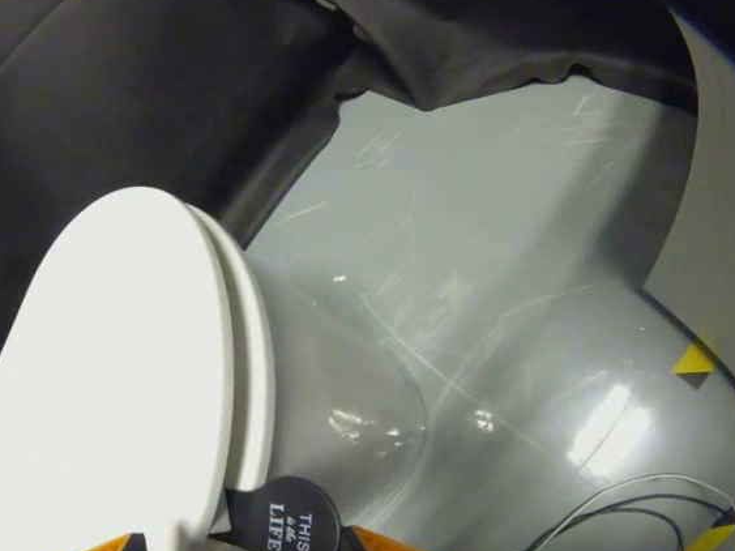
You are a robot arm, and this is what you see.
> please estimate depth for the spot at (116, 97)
The spot at (116, 97) has a depth from the camera of 49.0 cm.
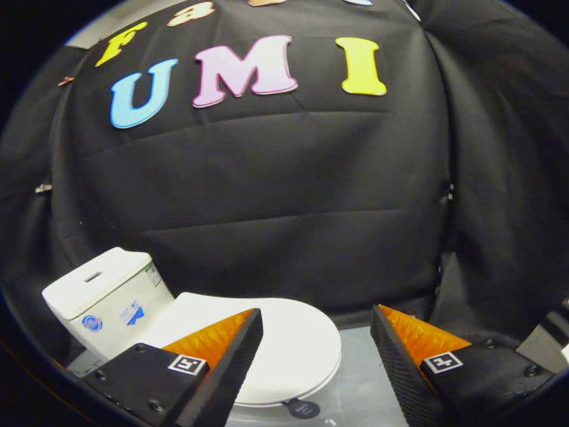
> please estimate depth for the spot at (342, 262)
The spot at (342, 262) has a depth from the camera of 74.9 cm.
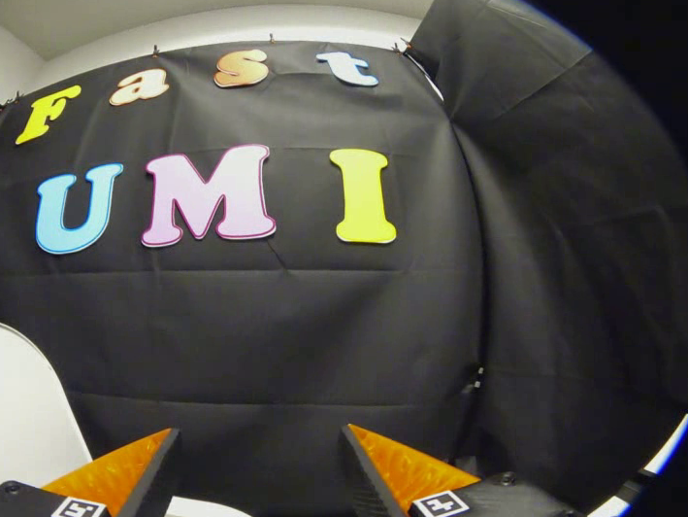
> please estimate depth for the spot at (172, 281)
The spot at (172, 281) has a depth from the camera of 68.8 cm.
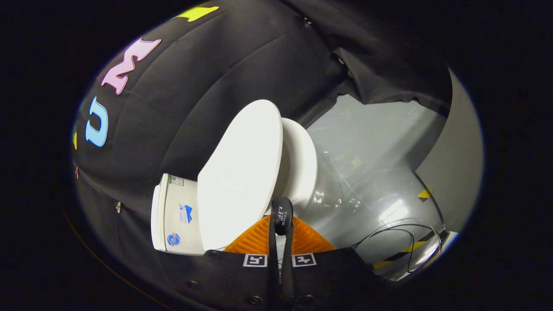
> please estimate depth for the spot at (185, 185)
The spot at (185, 185) has a depth from the camera of 46.8 cm.
